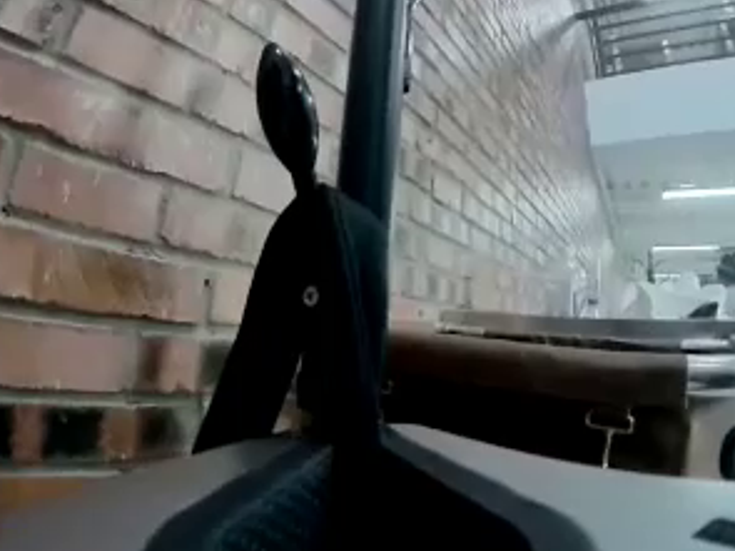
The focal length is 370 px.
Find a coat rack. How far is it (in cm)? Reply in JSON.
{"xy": [377, 13], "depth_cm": 15.8}
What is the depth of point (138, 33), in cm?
28.4
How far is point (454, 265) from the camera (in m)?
0.732
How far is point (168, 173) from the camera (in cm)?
30.8
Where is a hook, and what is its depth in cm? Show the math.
Location: (285, 98)
Edge pixels: (270, 42), (307, 190)
Size in the image = √((307 − 270)² + (190 − 42)²) = 153 px
True size ≈ 5.3 cm
Depth = focal length × true size / size in the image = 370 × 5.3 / 153 = 12.8 cm
